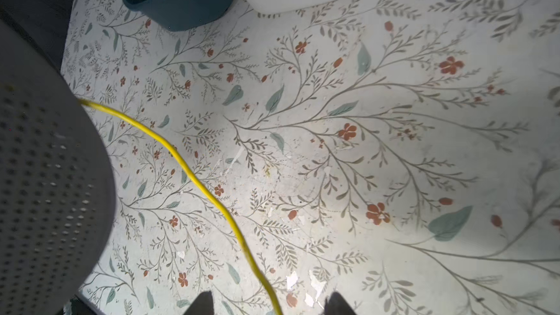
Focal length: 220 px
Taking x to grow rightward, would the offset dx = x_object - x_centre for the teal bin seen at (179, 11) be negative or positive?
Negative.
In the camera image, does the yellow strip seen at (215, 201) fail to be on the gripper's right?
Yes.
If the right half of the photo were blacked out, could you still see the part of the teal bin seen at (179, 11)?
Yes.
